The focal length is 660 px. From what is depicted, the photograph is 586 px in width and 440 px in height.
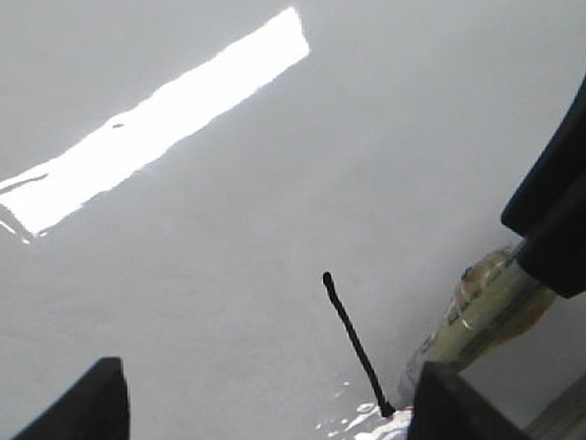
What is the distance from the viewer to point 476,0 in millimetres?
329

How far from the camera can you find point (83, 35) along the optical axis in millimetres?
283

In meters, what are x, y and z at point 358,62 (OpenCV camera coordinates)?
(0.030, -0.072, 0.304)

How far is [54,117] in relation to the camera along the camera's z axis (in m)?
0.269

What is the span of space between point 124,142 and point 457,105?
0.498ft

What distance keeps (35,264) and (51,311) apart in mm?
19

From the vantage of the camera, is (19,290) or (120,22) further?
(120,22)

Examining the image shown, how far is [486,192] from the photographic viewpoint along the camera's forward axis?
296mm

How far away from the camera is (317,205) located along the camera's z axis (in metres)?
0.279

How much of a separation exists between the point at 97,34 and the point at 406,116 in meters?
0.141

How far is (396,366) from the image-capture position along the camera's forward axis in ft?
0.867

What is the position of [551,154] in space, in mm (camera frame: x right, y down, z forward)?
(78, -20, 204)

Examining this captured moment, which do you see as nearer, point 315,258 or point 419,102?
point 315,258

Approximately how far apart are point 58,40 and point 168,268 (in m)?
0.110

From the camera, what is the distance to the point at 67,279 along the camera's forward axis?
0.822ft

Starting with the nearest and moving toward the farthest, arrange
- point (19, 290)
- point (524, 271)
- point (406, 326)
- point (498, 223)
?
1. point (524, 271)
2. point (19, 290)
3. point (406, 326)
4. point (498, 223)

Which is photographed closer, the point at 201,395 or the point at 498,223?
the point at 201,395

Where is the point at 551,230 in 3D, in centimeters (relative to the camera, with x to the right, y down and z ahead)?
(7.3, 0.3, 18.9)

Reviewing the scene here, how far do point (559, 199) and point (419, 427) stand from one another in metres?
0.115

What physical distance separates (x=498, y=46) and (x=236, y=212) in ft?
0.506

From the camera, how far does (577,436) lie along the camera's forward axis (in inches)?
10.41

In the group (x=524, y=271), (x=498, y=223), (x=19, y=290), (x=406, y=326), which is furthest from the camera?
(x=498, y=223)

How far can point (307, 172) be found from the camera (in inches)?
11.15
